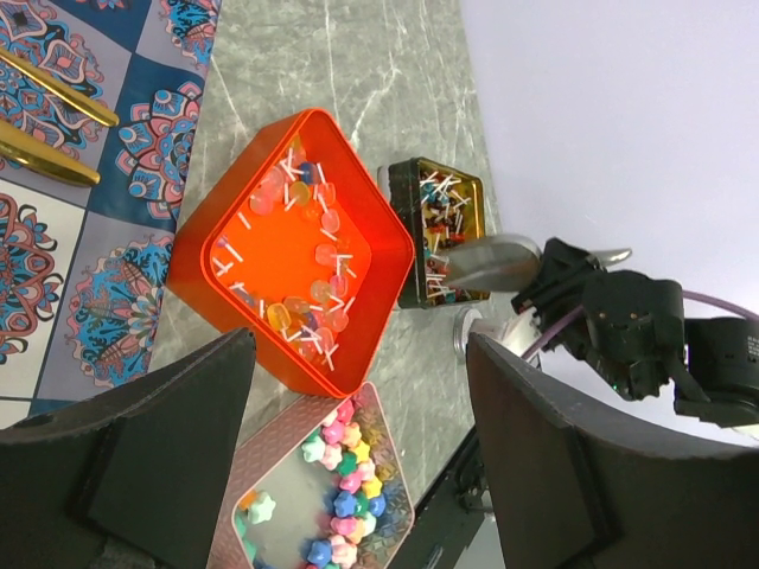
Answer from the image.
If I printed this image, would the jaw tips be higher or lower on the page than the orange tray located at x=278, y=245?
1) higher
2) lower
2)
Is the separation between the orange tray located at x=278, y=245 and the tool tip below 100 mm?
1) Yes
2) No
2)
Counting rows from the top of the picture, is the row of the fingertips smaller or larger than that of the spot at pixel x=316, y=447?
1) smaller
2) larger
1)
